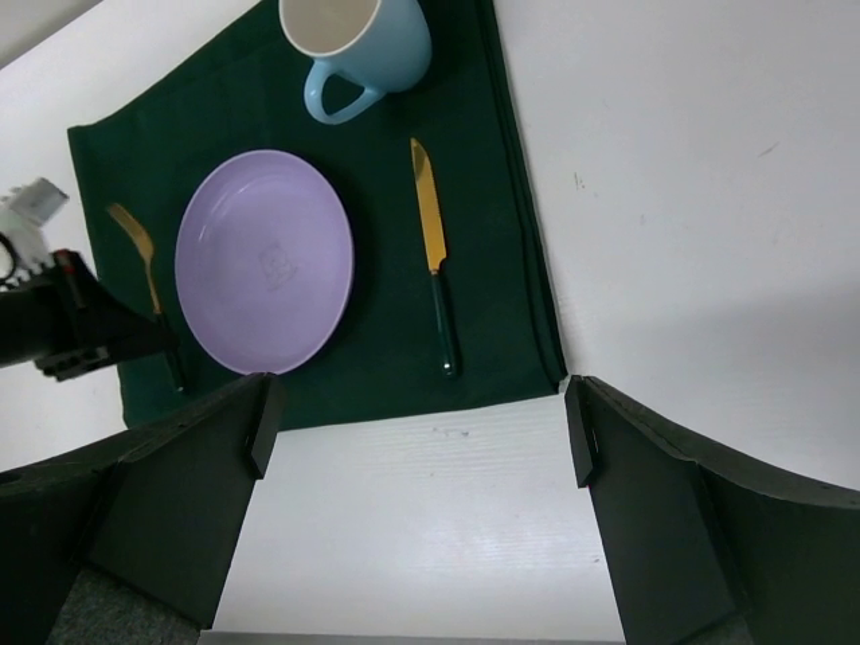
How far is it from the fingertips to the plate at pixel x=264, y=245 in cm?
Answer:
38.4 cm.
In gripper-forward terms, how far away is the light blue mug from the tips in cm?
Answer:
27.9 cm.
If the jaws kept going straight ahead, would they pass within 3 cm of the light blue mug?
Answer:
No.
